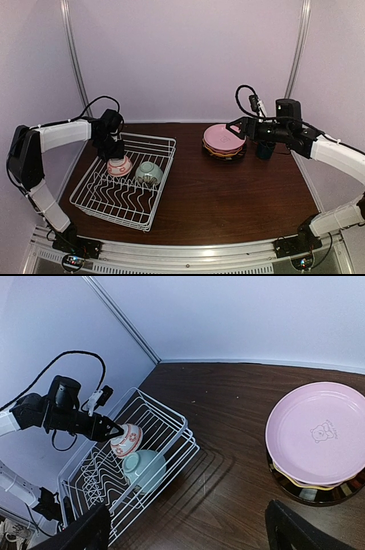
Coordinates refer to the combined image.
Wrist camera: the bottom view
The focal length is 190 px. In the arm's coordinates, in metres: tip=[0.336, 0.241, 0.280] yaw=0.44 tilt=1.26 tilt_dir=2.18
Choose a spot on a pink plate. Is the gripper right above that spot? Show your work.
Pink plate: at (319, 433)
Spot straight below the gripper: (267, 543)
Offset right in the picture ≈ 0.139 m
Offset up in the picture ≈ 0.139 m
Picture right, in the arm's axes = (cos(yaw), sin(yaw)) = (cos(0.44), sin(0.44)) = (0.905, 0.426)
Picture up, in the arm's axes = (-sin(yaw), cos(yaw)) = (-0.426, 0.905)
Move = offset right × picture right + offset up × picture up = 0.139 × (0.905, 0.426) + 0.139 × (-0.426, 0.905) = (0.067, 0.185) m
Goal = tip + move = (0.336, 0.241) + (0.067, 0.185) = (0.403, 0.426) m
Distance to move = √(0.067² + 0.185²) = 0.197 m
Lined up (within 0.02 m)? 0.197 ≥ 0.02, so no
